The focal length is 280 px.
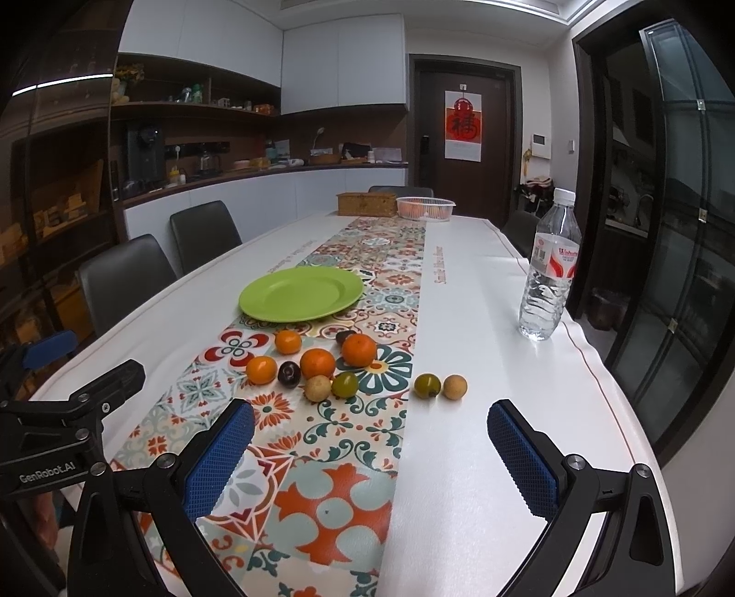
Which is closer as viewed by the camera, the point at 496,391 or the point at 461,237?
the point at 496,391

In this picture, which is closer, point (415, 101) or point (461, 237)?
point (461, 237)

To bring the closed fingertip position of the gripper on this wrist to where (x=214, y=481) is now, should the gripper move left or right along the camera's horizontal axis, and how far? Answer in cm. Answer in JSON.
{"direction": "left", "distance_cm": 5.1}

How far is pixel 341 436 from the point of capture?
0.809 feet

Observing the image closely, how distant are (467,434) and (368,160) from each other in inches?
89.34

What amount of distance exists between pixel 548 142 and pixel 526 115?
291 mm

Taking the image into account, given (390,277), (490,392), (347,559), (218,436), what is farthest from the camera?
(390,277)

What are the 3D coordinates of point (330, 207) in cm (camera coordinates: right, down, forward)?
(-33.7, -87.1, 214.4)

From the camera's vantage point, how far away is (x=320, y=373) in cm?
29.4

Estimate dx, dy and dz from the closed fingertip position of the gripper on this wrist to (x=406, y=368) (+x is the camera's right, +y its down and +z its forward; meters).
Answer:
(0.040, 0.026, 0.199)

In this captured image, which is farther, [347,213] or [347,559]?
[347,213]

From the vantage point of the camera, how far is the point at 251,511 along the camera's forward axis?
17.1cm

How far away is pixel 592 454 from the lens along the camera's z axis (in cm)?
19.7

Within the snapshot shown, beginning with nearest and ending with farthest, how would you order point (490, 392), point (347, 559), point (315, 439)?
point (347, 559) < point (315, 439) < point (490, 392)

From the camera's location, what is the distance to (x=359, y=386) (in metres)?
0.303

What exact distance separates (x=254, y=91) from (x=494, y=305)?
93.24 inches

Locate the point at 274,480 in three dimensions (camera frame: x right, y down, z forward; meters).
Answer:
(-0.082, 0.138, 0.200)

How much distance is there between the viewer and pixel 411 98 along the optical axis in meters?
1.744

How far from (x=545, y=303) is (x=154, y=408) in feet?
1.728

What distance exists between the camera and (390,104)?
1.674 m

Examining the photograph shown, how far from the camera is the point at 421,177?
2.310 metres

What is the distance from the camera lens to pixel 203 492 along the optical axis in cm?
6.1

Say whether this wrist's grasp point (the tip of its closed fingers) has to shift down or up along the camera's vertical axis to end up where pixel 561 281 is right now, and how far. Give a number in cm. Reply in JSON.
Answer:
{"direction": "up", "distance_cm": 8.4}

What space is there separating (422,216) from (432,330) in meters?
0.862

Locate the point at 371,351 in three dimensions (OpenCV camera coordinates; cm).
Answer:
(-0.1, 4.0, 32.2)

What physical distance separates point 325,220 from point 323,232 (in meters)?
0.226

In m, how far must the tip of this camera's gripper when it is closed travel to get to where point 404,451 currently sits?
0.135
